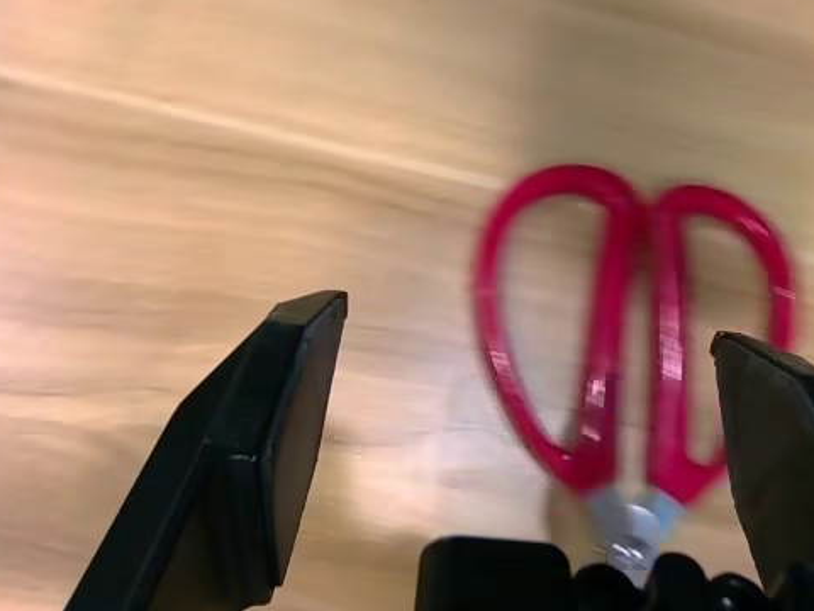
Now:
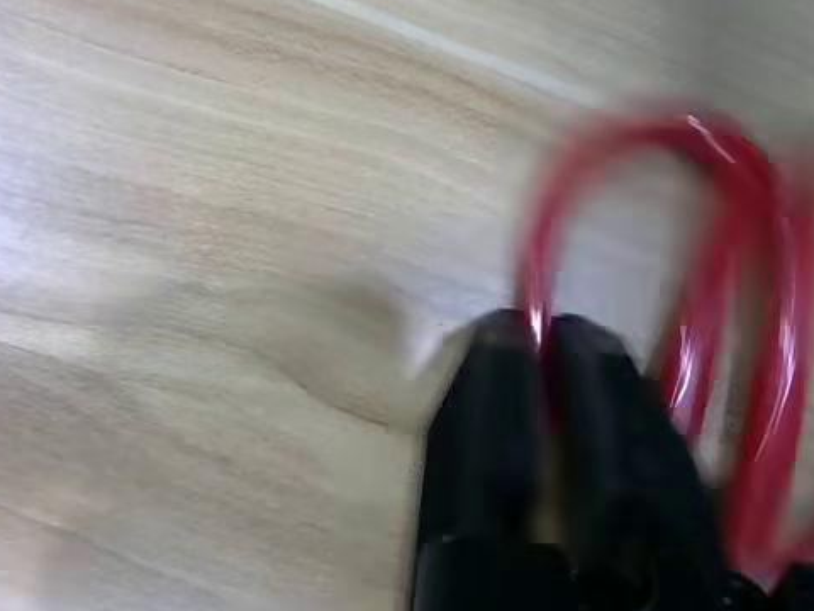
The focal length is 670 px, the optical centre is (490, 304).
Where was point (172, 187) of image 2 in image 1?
[141, 279]
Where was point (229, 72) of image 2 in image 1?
[176, 190]
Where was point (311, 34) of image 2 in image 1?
[235, 155]
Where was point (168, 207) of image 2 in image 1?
[140, 295]
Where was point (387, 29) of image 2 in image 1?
[291, 144]
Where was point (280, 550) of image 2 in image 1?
hidden
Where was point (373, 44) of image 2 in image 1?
[283, 157]
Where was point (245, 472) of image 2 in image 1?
hidden
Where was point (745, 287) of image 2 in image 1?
[582, 297]
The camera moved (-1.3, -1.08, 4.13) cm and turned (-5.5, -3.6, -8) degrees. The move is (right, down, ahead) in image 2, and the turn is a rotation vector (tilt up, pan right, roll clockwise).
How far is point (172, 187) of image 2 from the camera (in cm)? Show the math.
In image 1: (141, 279)
Lens distortion: small
Without the rotation = (141, 279) rotated by (5.5, 3.6, 8) degrees = (200, 171)
Parallax in x = 200 - 172 = 28 px
Pixels from centre = 200 - 490 = -290 px
Depth = (focal length * move right - pixels from centre * move ahead) / parallax = (670 * (-1.3) - (-290) * 4.13) / 28 = (-871 - (-1197.7)) / 28 = 326.7 / 28 = 11.7 cm
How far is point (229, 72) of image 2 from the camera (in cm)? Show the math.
In image 1: (176, 190)
Lens distortion: small
Without the rotation = (176, 190) rotated by (5.5, 3.6, 8) degrees = (242, 87)
Parallax in y = 87 - 72 = 15 px
Pixels from centre = 87 - 304 = -217 px
Depth = (focal length * move down - pixels from centre * move ahead) / parallax = (670 * (-1.08) - (-217) * 4.13) / 15 = (-723.6 - (-896.21)) / 15 = 172.61 / 15 = 11.5 cm
